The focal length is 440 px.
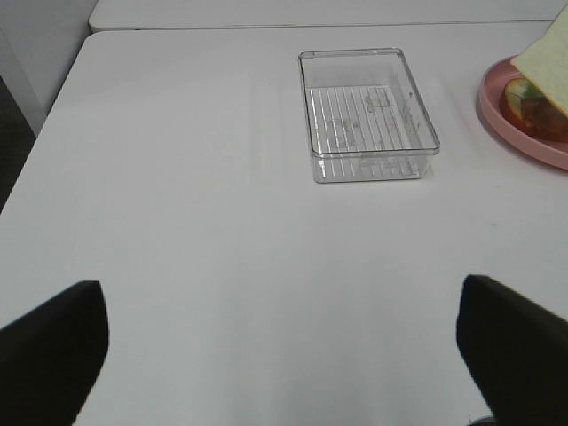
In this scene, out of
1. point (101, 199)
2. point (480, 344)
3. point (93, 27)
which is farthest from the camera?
point (93, 27)

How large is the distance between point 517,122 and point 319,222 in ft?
0.91

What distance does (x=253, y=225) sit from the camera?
1.453 ft

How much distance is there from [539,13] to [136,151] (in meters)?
0.67

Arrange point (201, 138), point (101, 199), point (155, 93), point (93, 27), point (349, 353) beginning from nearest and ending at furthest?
point (349, 353)
point (101, 199)
point (201, 138)
point (155, 93)
point (93, 27)

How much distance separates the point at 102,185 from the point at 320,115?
27.3 cm

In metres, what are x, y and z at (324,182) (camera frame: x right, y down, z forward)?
(0.047, -0.012, 0.484)

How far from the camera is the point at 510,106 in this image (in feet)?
1.75

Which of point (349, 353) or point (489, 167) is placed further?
point (489, 167)

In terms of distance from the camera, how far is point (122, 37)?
0.68 metres

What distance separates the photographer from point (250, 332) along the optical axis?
369mm

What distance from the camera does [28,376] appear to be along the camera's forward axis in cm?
8.6

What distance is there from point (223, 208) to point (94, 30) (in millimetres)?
441

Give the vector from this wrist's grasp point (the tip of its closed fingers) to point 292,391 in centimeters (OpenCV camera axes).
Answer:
(0.8, 12.0, 21.6)

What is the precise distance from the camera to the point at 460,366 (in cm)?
35.1

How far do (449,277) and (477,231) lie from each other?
0.07 metres

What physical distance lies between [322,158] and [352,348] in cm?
18.6

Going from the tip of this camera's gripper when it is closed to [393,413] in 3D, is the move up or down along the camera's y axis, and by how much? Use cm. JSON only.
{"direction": "down", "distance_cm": 13.1}

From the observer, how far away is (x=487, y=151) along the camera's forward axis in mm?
515

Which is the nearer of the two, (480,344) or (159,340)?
(480,344)

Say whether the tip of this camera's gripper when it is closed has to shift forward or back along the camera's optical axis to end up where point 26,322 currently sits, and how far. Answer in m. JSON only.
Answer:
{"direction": "back", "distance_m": 0.028}

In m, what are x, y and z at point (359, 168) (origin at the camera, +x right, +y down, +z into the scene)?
(0.084, -0.027, 0.470)

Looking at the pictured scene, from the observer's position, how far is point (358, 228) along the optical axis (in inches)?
17.41

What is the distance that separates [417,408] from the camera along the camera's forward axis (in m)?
0.33

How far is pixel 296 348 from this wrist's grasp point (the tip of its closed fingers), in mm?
258

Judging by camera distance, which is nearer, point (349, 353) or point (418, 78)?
point (349, 353)

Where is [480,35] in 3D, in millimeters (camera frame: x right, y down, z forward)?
(304, -241, 677)
